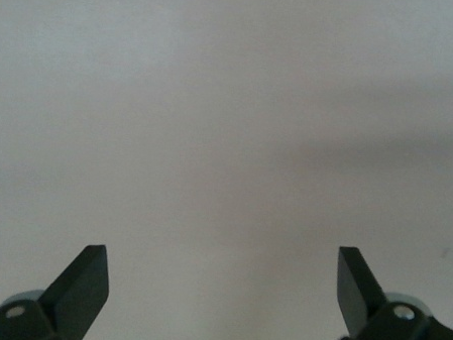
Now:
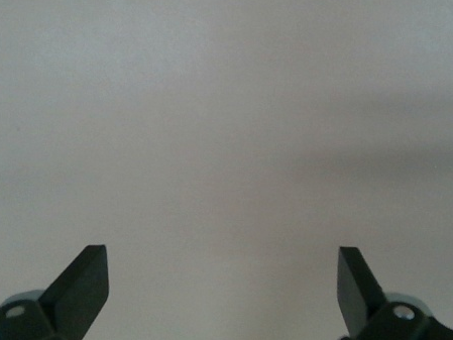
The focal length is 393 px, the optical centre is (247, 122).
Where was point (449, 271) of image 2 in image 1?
[421, 257]
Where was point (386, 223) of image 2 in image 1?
[359, 211]
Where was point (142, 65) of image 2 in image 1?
[107, 54]
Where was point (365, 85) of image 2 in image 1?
[336, 72]
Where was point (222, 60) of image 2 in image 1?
[190, 48]
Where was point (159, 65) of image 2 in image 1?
[125, 54]
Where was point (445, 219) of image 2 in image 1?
[417, 205]
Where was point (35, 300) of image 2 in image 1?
on the gripper
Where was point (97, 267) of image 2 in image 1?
on the gripper
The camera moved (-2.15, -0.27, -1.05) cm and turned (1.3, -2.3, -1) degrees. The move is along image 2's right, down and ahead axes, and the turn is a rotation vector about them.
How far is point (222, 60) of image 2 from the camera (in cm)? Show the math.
In image 1: (190, 48)
Lens distortion: small
Corrected for the turn = (190, 48) rotated by (-1.3, 2.3, 1) degrees = (207, 57)
Shift in x = 207 - 222 = -15 px
Pixels from centre = 207 - 247 = -40 px
Depth = (focal length * move right - pixels from centre * move ahead) / shift = (393 * (-2.15) - (-40) * (-1.05)) / (-15) = (-844.95 - 42) / (-15) = -886.95 / (-15) = 59.1 cm
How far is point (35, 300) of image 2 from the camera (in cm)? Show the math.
In image 1: it moves with the camera, so can't triangulate
Estimated depth: about 11.7 cm
